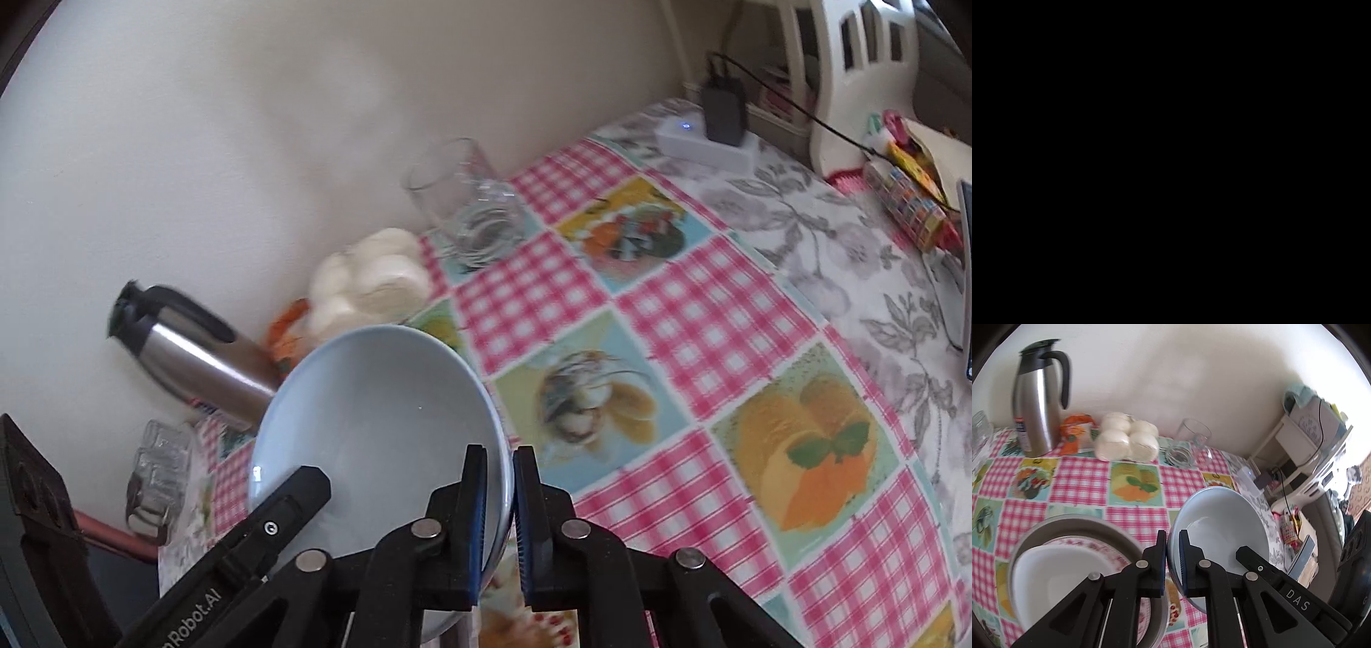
depth at the grey plate at x=1077, y=523:
18.9 centimetres
spatial distance the pink-patterned plate at x=1092, y=544 to the pale blue bowl at x=1221, y=523:
17.0 centimetres
the white dish at x=1059, y=568 camera range:
15.9 centimetres
closer one (the pink-patterned plate at x=1092, y=544, the orange packet at x=1077, y=433):
the pink-patterned plate
distance from camera to the pale blue bowl at x=1221, y=523:
15.6 centimetres
